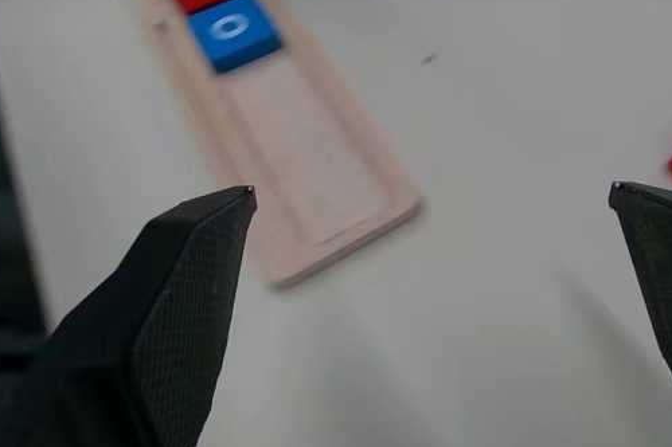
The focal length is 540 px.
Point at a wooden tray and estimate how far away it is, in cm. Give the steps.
Position in the image: (278, 125)
Edge pixels: (201, 145), (333, 70)
Size in pixels = √((333 - 201)² + (145 - 70)²) = 152 px
Actual size ≈ 6.1 cm
Distance = focal length × actual size / size in pixels = 540 × 6.1 / 152 = 21.7 cm
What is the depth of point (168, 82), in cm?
22.5
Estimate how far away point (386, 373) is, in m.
0.158
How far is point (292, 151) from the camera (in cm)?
20.2
